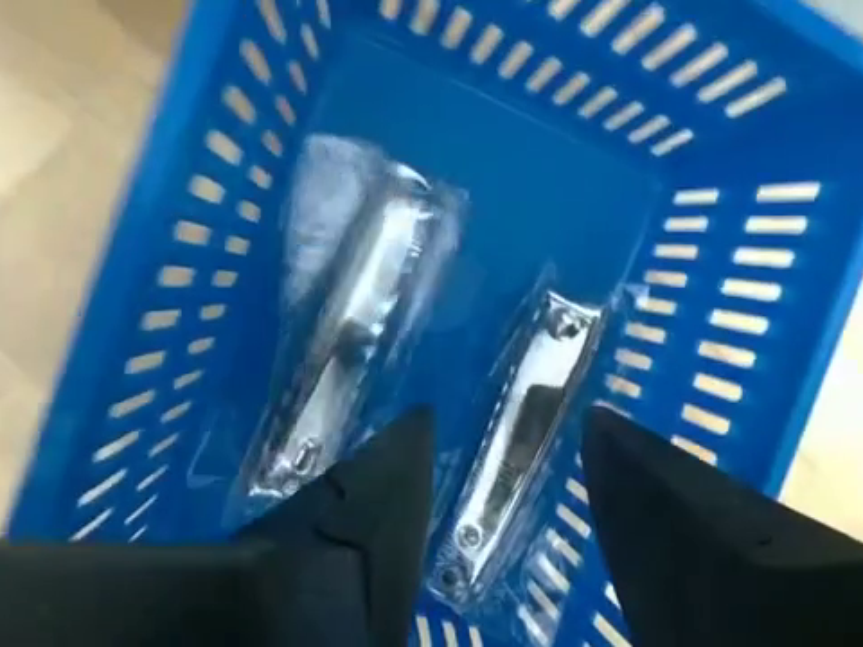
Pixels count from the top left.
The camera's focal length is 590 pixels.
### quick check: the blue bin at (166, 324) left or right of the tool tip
left

